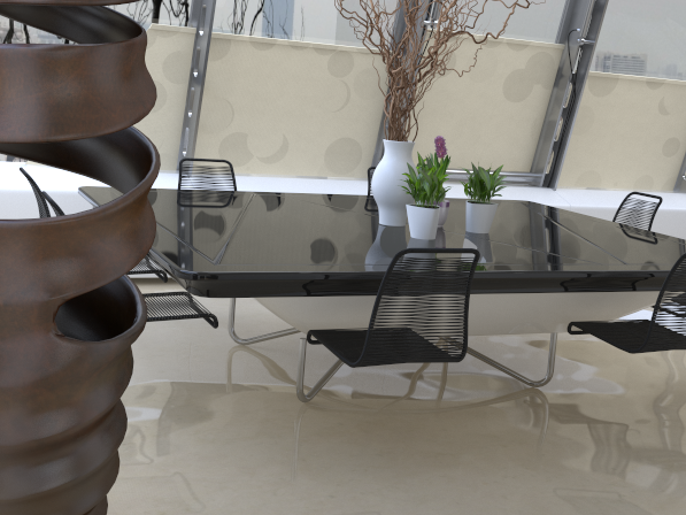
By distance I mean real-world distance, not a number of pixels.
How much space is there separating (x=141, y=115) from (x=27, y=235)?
0.38 metres

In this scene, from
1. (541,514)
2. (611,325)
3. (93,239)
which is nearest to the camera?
(93,239)

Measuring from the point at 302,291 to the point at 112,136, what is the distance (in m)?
1.33

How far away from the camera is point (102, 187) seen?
5833 millimetres

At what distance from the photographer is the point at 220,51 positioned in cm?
711

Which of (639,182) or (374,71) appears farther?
(639,182)

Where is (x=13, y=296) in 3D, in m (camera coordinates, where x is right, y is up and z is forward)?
(-0.73, -0.08, 2.34)

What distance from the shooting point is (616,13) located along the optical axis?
817cm

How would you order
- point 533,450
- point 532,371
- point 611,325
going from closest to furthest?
point 533,450 < point 611,325 < point 532,371

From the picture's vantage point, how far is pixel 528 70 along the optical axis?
8.06 m

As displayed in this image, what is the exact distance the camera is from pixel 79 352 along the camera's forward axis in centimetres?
241

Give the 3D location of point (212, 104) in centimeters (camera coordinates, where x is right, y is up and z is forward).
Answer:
(-93, 109, 727)

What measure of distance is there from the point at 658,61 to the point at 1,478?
24.1ft

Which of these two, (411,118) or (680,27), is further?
(680,27)

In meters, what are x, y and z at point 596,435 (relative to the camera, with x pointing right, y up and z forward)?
(1.13, -0.79, 4.54)

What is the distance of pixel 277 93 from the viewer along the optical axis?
741 cm

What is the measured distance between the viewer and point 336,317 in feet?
14.3

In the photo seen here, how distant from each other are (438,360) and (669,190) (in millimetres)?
6063

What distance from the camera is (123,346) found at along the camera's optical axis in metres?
2.49

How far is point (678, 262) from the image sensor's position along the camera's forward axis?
403 cm

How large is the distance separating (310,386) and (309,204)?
4.15 feet

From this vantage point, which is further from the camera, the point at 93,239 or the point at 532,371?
the point at 532,371

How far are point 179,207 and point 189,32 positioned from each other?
2133mm
